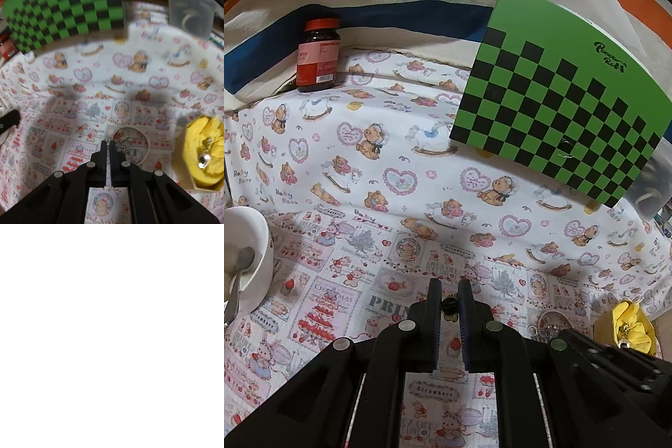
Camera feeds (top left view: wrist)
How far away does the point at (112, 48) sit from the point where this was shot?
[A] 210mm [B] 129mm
B
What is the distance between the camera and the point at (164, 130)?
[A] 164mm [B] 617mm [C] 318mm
A
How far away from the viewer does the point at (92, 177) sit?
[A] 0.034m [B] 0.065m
B
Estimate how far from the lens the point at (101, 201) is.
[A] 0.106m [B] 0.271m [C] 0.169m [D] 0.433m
A
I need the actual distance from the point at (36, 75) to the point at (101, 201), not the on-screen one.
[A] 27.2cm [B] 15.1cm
A
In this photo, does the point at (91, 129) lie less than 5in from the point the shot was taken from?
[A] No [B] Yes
A
